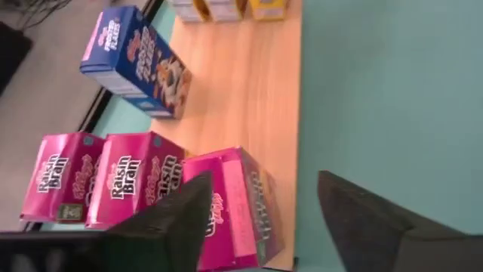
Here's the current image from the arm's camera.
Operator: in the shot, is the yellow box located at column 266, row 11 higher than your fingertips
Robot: yep
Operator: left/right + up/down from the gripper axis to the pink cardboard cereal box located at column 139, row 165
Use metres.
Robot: left 0.083 m; down 0.021 m
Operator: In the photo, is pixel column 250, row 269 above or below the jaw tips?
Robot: below
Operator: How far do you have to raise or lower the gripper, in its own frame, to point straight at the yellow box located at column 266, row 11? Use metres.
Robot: up 0.103 m
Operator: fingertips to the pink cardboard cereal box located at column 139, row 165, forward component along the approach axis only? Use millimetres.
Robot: around 58 mm
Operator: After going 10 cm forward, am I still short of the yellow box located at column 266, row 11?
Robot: yep
